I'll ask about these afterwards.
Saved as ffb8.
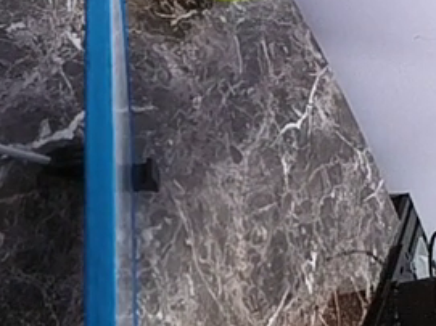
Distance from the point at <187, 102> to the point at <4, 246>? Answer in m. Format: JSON {"value_m": 0.205}
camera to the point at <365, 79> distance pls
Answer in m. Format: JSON {"value_m": 0.751}
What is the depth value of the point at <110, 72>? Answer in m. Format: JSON {"value_m": 0.113}
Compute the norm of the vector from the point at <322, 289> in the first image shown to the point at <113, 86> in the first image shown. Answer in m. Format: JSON {"value_m": 0.442}
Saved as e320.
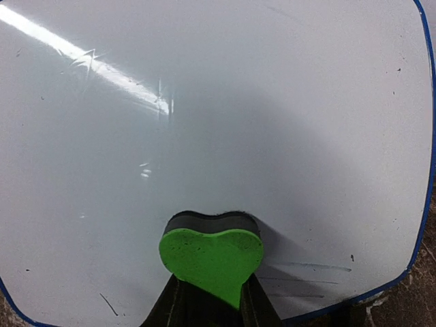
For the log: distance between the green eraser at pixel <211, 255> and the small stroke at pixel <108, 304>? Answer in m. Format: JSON {"value_m": 0.084}
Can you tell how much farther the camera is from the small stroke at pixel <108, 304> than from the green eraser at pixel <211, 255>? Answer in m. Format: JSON {"value_m": 0.032}
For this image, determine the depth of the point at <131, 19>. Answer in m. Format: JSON {"value_m": 0.089}
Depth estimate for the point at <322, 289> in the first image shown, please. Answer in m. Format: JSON {"value_m": 0.515}
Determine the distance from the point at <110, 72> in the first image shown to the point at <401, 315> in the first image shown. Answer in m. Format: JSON {"value_m": 0.492}
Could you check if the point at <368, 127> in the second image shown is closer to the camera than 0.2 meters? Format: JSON {"value": true}
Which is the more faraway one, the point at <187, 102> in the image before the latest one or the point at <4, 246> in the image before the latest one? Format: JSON {"value": "point at <187, 102> in the image before the latest one"}
